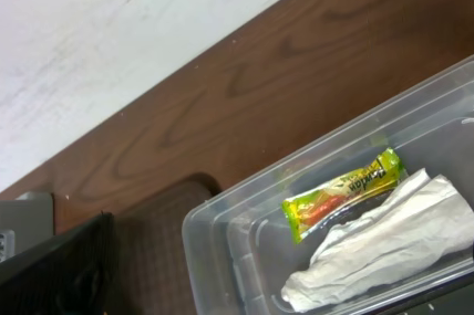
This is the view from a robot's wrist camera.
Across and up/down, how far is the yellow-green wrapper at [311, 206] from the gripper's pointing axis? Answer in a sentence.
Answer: In gripper coordinates, pointing the fingers straight at the yellow-green wrapper at [311, 206] calls for a shift of 1.8 centimeters to the right and 16.6 centimeters down.
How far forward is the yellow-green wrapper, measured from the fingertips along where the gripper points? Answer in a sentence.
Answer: Ignoring sideways offset, the yellow-green wrapper is ahead of the fingertips along the approach axis by 22.3 centimeters.
